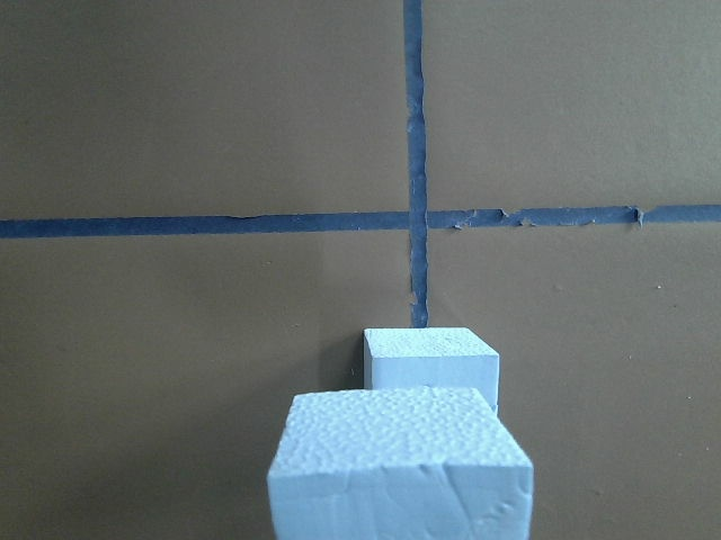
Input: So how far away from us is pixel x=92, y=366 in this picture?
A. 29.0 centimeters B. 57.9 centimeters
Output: A
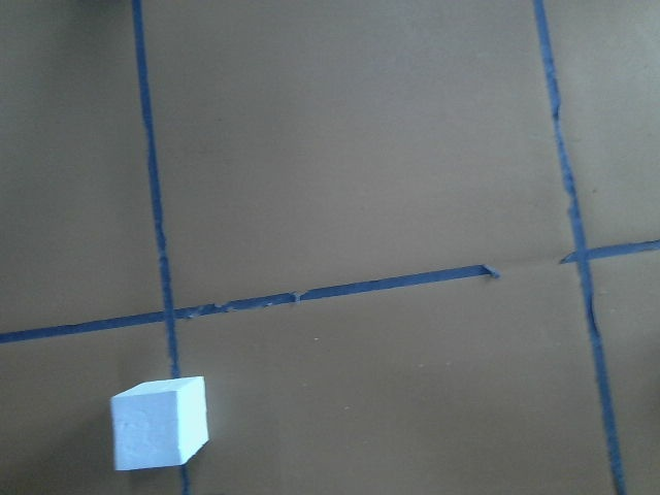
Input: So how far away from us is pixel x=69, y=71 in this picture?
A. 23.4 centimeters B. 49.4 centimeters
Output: B
